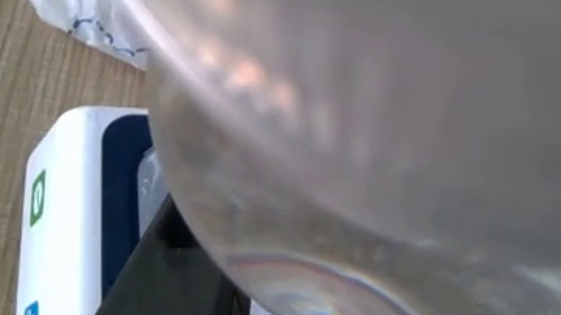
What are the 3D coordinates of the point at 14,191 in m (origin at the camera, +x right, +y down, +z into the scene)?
(-0.108, 0.013, 0.223)

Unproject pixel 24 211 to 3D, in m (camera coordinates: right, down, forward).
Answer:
(-0.098, 0.020, 0.209)

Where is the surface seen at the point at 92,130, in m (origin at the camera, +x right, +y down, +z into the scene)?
(-0.066, -0.010, 0.189)

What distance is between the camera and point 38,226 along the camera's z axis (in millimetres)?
187

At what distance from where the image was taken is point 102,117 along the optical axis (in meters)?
0.192

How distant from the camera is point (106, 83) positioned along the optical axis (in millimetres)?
260

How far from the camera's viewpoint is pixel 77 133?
0.187 meters

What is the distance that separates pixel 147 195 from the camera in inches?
7.41

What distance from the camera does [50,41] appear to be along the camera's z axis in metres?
0.254

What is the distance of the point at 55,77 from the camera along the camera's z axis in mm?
249

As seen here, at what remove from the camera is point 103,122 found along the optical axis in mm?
192

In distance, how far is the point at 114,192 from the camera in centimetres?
18.4
